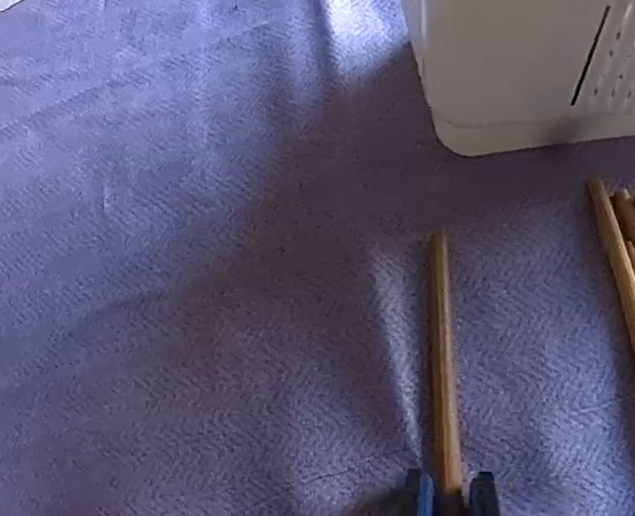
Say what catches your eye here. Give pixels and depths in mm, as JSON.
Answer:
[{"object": "purple flowered table", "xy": [112, 254], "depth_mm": 156}]

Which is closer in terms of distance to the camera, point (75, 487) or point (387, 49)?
point (75, 487)

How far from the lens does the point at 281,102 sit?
163 mm

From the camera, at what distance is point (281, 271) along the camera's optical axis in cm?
14.5

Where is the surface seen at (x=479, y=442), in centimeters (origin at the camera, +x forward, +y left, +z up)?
(12.2, -3.5, -4.0)

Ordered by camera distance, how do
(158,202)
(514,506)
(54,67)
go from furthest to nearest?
(54,67) → (158,202) → (514,506)

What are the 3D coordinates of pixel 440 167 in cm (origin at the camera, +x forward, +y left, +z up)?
(14.8, -3.0, 2.3)

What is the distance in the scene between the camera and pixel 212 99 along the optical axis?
0.169 metres

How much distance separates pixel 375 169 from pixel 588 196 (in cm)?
5.4

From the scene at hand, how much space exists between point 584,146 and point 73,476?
15.5 cm

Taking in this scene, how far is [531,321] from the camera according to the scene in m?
0.130

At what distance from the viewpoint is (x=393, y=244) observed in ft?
0.466

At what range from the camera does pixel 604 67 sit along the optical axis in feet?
0.368

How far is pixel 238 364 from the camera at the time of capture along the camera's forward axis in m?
0.138

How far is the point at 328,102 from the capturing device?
0.527 feet

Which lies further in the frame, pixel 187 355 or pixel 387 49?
pixel 387 49

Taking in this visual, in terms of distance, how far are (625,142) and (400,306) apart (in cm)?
7.5
